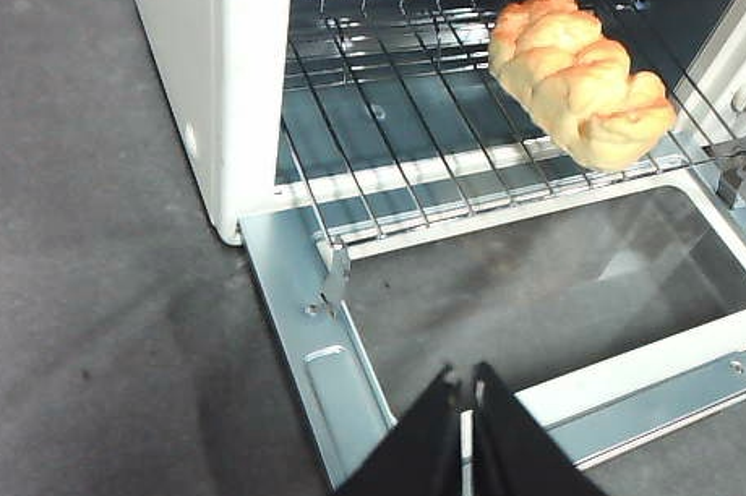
Camera-to-bread range? Use millimetres. Tell me briefly. -> About 365 millimeters from the camera.
hmm, the bread... left of my hand or right? Tell me briefly. -> Easy: right.
To aim straight at the bread, how far up or down in the gripper frame should the gripper travel? Use millimetres. Answer in a sentence. -> Shift 13 millimeters up to line up.
